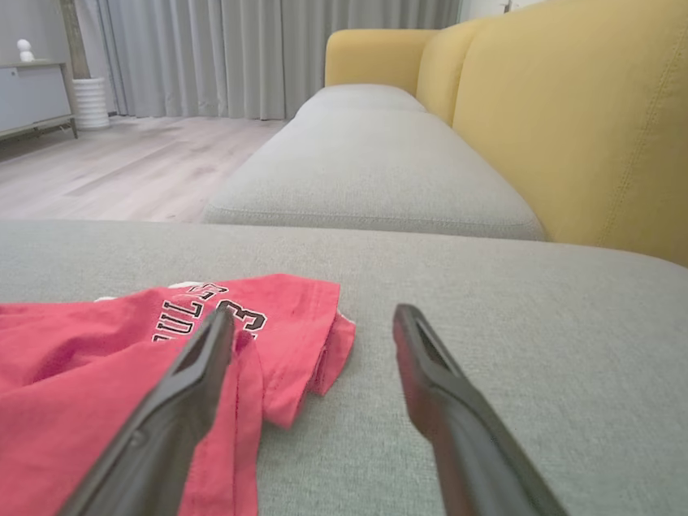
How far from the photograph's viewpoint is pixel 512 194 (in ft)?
2.339

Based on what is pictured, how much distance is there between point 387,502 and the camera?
0.569 feet

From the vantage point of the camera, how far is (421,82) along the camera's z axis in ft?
7.905

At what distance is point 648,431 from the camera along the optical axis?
0.217 metres

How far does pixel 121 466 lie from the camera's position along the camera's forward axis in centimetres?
6.1

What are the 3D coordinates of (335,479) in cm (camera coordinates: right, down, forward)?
(-0.4, 10.4, 18.0)

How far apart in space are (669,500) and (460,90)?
151.5 centimetres

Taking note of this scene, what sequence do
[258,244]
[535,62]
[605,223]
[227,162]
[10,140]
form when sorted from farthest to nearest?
[10,140]
[227,162]
[535,62]
[605,223]
[258,244]

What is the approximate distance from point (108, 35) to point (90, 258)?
4.068 metres

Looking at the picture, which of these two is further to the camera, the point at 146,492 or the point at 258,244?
the point at 258,244

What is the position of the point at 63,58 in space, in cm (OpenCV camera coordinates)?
(-214.2, -153.9, 293.3)

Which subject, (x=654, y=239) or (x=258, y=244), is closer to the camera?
(x=258, y=244)

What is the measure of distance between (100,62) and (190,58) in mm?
797

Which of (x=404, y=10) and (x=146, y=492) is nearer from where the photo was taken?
(x=146, y=492)

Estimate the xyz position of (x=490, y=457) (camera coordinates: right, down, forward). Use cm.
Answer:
(2.4, 3.2, 6.4)

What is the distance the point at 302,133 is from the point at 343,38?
195.6 cm

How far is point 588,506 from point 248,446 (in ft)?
0.515

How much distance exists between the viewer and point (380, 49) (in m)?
2.633

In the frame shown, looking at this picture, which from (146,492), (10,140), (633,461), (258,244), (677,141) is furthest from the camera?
(10,140)

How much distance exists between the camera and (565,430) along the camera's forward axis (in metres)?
0.215

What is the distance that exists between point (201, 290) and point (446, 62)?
1.773m

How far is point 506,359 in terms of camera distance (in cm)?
25.9

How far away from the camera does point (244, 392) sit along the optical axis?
0.614 ft
